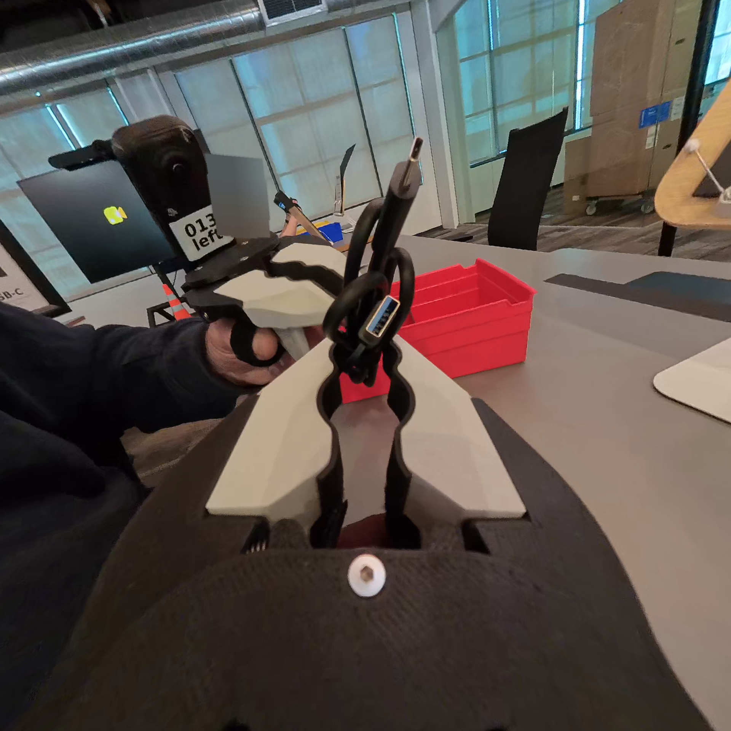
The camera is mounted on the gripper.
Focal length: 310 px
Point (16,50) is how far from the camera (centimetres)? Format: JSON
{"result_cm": 282.0}

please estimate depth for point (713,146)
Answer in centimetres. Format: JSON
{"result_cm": 27.0}

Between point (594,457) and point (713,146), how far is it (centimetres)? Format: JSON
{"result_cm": 29.3}

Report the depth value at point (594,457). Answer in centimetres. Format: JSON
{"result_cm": 27.7}

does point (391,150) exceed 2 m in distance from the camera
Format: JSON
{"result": true}

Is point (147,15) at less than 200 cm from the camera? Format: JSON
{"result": false}

